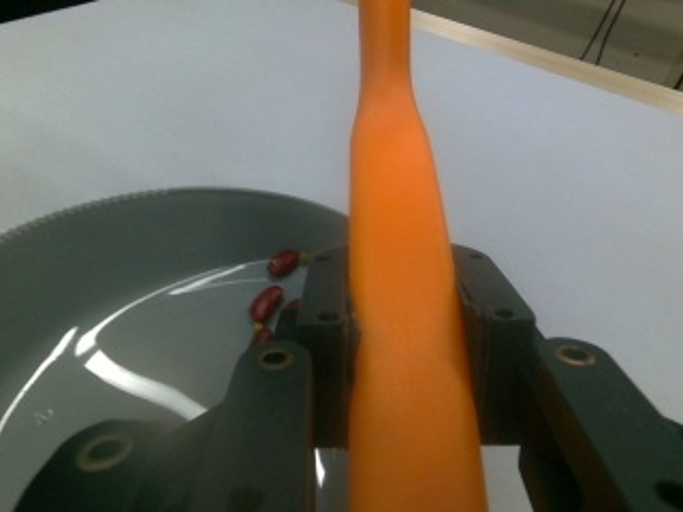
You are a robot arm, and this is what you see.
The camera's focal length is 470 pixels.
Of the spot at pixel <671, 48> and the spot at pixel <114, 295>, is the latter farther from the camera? no
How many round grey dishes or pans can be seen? One
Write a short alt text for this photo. Robot gripper with an orange utensil beside a grey dish of red beans
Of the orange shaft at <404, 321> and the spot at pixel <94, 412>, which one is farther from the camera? the spot at pixel <94, 412>
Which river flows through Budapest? The Danube
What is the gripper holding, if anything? A long orange handle
